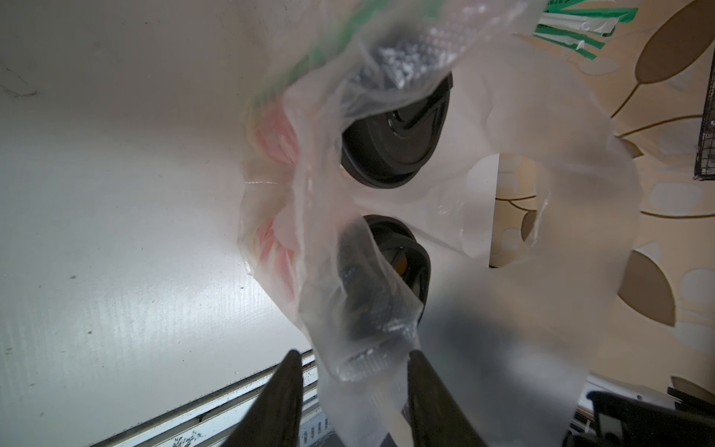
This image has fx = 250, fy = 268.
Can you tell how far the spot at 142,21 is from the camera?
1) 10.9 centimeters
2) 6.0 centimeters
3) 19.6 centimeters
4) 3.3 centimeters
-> 3
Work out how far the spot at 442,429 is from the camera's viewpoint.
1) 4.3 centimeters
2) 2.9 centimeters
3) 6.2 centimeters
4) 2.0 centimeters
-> 3
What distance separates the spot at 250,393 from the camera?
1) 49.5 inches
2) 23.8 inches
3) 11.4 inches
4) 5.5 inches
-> 3
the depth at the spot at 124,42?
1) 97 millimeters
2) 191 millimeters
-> 2
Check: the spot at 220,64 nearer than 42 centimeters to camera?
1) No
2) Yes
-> 2
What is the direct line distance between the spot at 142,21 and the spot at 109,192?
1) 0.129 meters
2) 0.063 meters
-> 1
